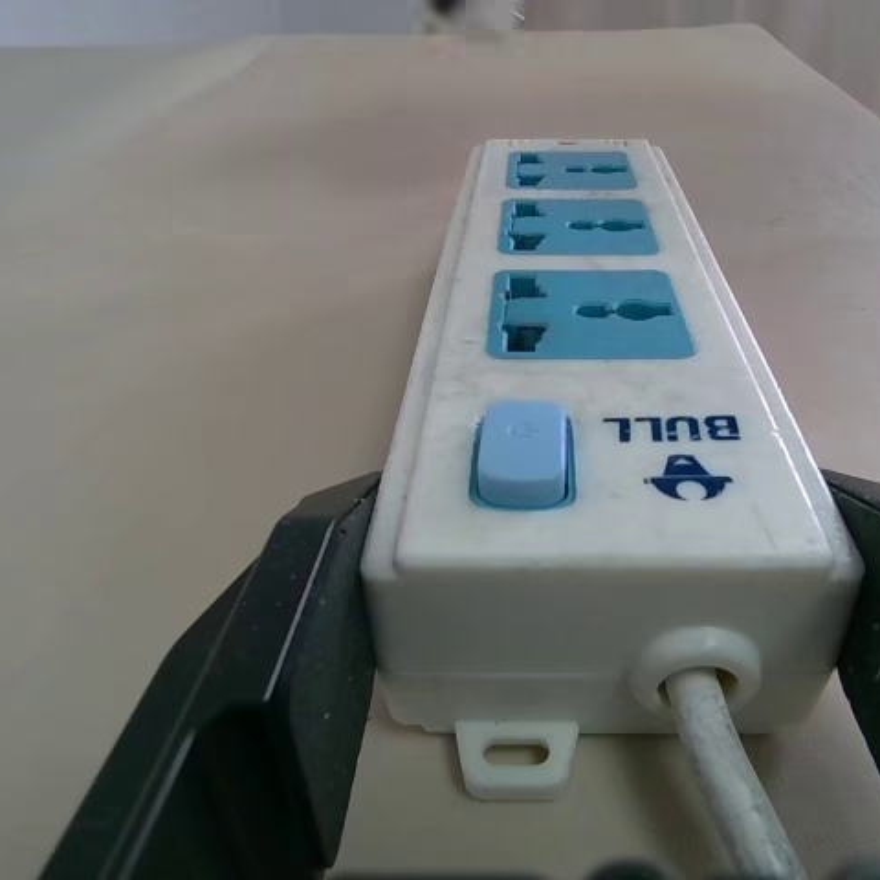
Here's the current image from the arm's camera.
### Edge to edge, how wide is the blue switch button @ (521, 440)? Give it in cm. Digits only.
1.2

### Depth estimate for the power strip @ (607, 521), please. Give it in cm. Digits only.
8.5

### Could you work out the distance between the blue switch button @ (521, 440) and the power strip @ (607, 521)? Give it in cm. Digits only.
1.6

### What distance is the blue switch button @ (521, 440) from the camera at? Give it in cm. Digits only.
9.3

